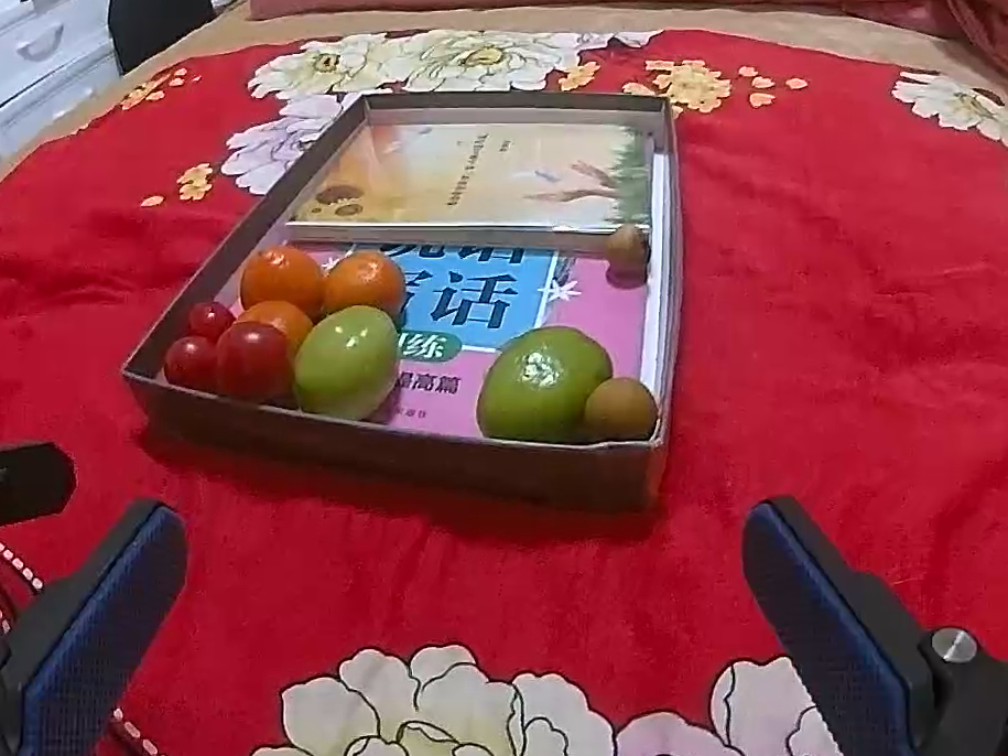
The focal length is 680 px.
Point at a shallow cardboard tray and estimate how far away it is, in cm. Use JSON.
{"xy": [600, 473], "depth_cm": 21.7}
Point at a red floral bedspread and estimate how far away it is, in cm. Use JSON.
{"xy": [411, 722], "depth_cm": 17.8}
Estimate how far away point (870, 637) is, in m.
0.067
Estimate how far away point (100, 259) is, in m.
0.404
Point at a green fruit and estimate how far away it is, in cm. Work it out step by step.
Pixel: (540, 384)
Edges: (495, 361), (582, 412)
Apparent size = sqrt((582 - 495)^2 + (412 - 361)^2) = 101 px
Real size ≈ 3.7 cm
Depth = focal length * real size / apparent size = 680 * 3.7 / 101 = 24.9 cm
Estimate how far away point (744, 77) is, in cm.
47.7
